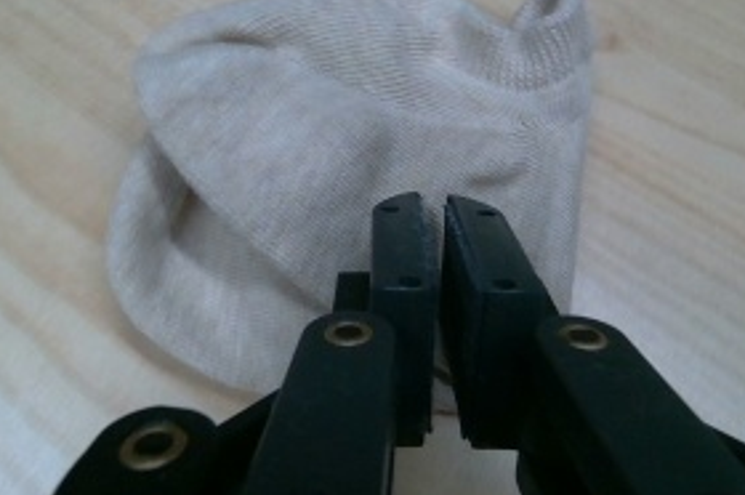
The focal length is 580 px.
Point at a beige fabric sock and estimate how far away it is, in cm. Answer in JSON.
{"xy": [341, 91], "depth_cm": 10.0}
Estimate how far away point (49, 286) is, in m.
0.110
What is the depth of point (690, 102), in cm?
14.1
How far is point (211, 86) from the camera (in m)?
0.098
